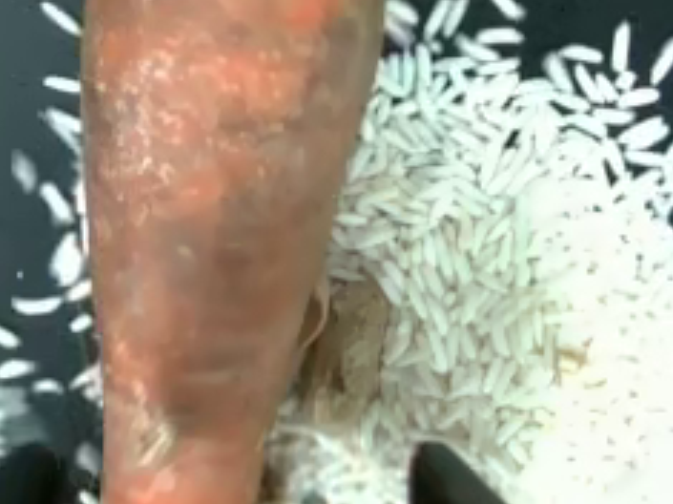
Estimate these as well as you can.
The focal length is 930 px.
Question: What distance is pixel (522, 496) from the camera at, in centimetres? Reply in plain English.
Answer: Relative to the camera, pixel (522, 496) sits at a depth of 16.1 cm.

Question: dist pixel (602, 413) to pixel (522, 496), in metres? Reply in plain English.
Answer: In the real scene, pixel (602, 413) and pixel (522, 496) are separated by 0.019 m, point to point.

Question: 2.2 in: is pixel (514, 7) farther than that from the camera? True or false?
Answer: True

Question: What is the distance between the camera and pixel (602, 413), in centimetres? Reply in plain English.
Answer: The estimated depth of pixel (602, 413) from the camera is 15.8 cm.

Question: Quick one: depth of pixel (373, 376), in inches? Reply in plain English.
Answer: Pixel (373, 376) has a depth from the camera of 5.7 in.

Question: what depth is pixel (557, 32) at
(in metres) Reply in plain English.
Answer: Relative to the camera, pixel (557, 32) sits at a depth of 0.134 m.

